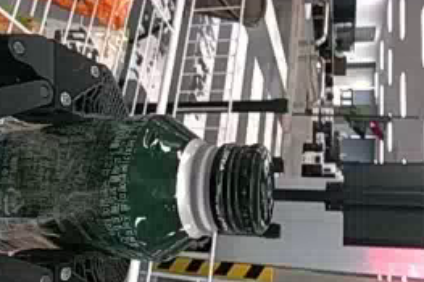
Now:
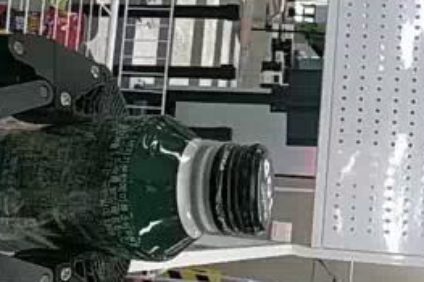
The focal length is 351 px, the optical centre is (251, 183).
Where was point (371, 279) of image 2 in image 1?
out of view
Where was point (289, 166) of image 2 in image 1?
[342, 262]
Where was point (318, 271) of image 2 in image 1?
out of view
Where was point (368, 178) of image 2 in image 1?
out of view
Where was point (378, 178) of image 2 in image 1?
out of view
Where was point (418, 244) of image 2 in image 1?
out of view
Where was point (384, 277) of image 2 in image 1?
out of view
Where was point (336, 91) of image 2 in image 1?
out of view
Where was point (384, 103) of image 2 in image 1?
out of view
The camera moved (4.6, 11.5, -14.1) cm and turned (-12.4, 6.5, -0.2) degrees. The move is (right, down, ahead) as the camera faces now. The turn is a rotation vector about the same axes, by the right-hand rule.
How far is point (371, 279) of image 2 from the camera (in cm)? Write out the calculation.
Same point in image 1: out of view, so can't triangulate
Depth ≈ 207.7 cm
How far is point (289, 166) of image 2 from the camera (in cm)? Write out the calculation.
Same point in image 1: (342, 262)
Lens distortion: small
Without the rotation = (342, 262) rotated by (12.4, -6.5, 0.2) degrees = (299, 184)
Parallax in y = 184 − 166 = 18 px
Pixels from centre = 184 − 183 = 1 px
Depth = (focal length × move down − pixels from centre × move ahead) ÷ parallax = (351 × 11.5 − 1 × (-14.1)) ÷ 18 = (4036.5 − (-14.1)) ÷ 18 = 4050.6 ÷ 18 = 225.0 cm
